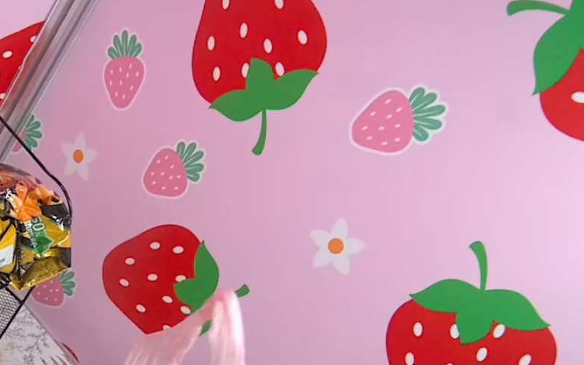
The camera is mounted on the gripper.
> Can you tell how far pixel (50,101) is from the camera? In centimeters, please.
73.4 cm
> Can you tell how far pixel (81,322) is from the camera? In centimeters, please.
72.1 cm
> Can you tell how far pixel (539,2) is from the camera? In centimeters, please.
62.7 cm
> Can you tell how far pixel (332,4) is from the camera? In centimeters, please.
66.4 cm
